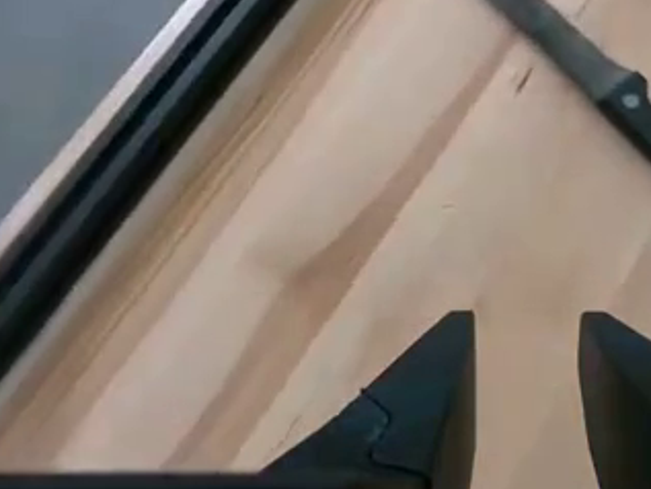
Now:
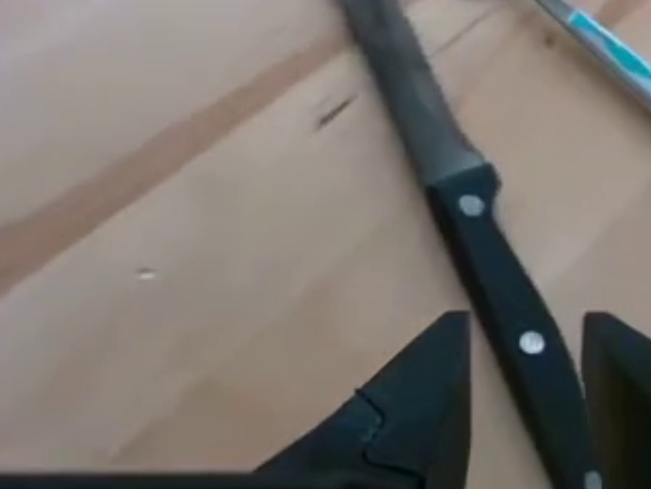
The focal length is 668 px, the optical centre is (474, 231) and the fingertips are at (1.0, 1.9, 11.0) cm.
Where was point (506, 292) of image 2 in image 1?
out of view
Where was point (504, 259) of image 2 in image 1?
out of view
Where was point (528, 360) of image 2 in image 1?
out of view
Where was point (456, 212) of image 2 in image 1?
[622, 108]
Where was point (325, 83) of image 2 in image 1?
[513, 62]
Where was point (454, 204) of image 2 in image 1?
[620, 103]
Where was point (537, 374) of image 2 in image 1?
out of view
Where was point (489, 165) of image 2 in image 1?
[636, 72]
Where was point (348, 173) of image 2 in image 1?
[545, 111]
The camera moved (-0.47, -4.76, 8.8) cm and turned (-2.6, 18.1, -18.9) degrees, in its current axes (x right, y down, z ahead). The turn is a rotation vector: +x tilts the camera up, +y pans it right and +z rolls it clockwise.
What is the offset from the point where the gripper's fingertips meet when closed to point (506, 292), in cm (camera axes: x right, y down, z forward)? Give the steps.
Match in image 1: out of view, so can't triangulate
Depth by eye: about 17.9 cm
Right of the camera = (x - centre x) * depth / focal length = (506 - 474) * 17.9 / 668 = 0.9 cm
Down from the camera = (y - centre y) * depth / focal length = (292 - 231) * 17.9 / 668 = 1.6 cm
From the fingertips = (right, down, depth) - fingertips = (0.9, 1.6, 17.9) - (1.0, 1.9, 11.0) = (-0.1, -0.3, 6.9) cm
Between the fingers? no
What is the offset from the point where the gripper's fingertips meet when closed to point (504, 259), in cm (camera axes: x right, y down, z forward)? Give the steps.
Match in image 1: out of view, so can't triangulate
Depth by eye: about 18.1 cm
Right of the camera = (x - centre x) * depth / focal length = (504 - 474) * 18.1 / 668 = 0.8 cm
Down from the camera = (y - centre y) * depth / focal length = (259 - 231) * 18.1 / 668 = 0.8 cm
From the fingertips = (right, down, depth) - fingertips = (0.8, 0.8, 18.1) - (1.0, 1.9, 11.0) = (-0.2, -1.1, 7.1) cm
Between the fingers? no
